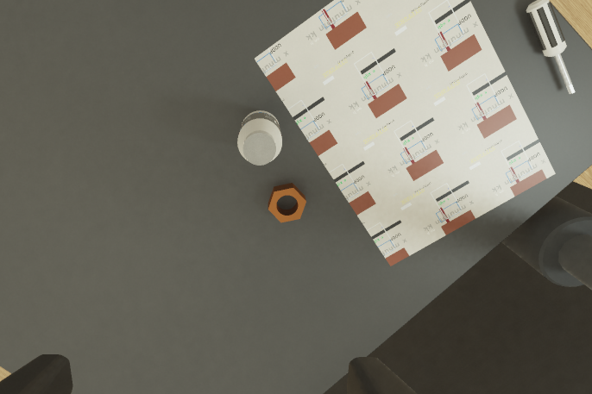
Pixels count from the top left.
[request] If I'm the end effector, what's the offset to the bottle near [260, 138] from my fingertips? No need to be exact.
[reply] Right by 2 cm, then up by 1 cm, then forward by 30 cm.
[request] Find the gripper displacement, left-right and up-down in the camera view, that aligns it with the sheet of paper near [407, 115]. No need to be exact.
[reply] Right by 18 cm, then up by 2 cm.
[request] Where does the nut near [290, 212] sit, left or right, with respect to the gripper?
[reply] Right.
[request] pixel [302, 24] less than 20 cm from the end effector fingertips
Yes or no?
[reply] No.
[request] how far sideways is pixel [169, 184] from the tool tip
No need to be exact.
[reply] Left by 8 cm.
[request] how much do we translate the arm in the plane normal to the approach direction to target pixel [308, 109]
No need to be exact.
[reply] Right by 8 cm, then up by 3 cm.
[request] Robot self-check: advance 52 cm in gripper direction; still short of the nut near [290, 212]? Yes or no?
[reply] No.
